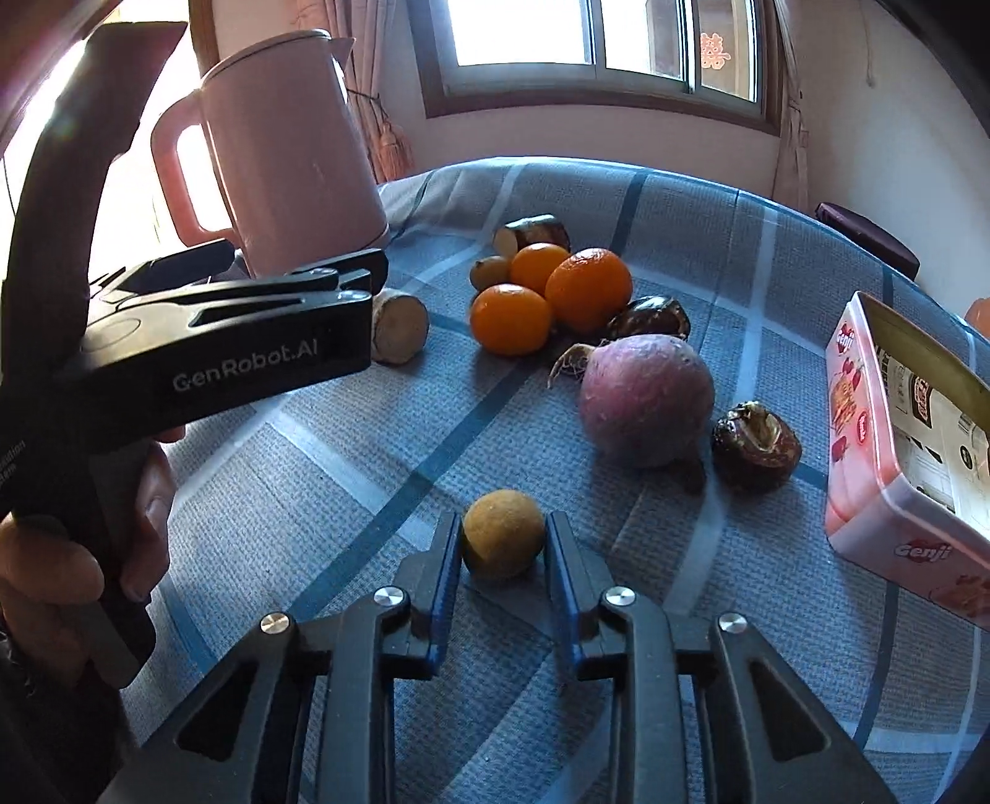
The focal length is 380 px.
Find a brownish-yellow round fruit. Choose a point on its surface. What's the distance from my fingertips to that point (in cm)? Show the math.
Where the fingertips would meet: pixel (502, 530), depth ≈ 12.9 cm
Brownish-yellow round fruit: pixel (503, 523), depth ≈ 10.7 cm
Ahead = object depth − fingertip depth = 10.7 − 12.9 = -2.2 cm
Right of the fingertips ≈ 0.0 cm
Down from the fingertips ≈ -0.8 cm
Total distance = √(ahead² + right² + down²) = √((-2.2)² + 0.0² + (-0.8)²) = 2.3 cm
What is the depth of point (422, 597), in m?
0.079
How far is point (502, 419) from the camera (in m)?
0.163
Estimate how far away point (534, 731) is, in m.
0.084
